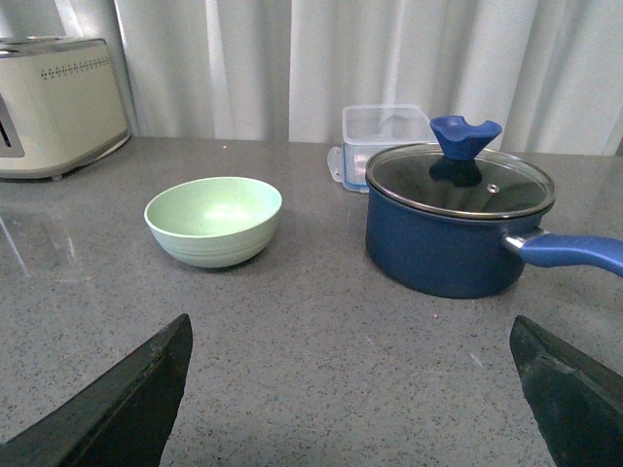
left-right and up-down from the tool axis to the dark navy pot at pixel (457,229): Right: 106 millimetres; down: 77 millimetres.
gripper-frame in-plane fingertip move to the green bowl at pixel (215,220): Left: 119 millimetres; down: 135 millimetres.
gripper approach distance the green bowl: 318 millimetres.
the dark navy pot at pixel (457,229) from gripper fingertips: 234 millimetres.
